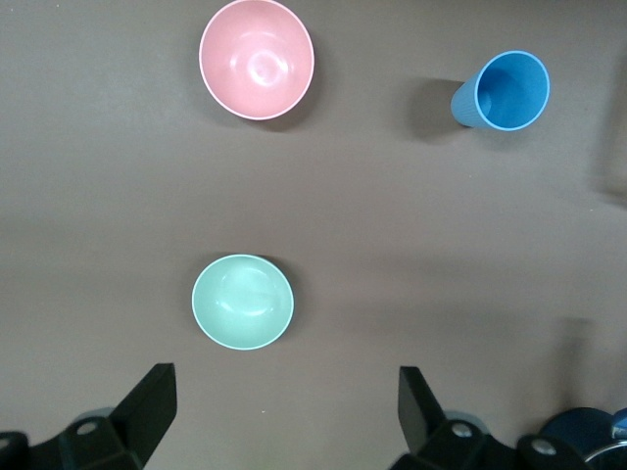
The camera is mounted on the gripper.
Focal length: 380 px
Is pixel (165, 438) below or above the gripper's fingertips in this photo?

below

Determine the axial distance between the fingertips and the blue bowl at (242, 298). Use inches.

14.8 inches

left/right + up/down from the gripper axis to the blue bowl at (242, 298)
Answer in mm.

91 millimeters left, then 73 millimeters down

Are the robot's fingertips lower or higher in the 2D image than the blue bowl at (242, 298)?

lower

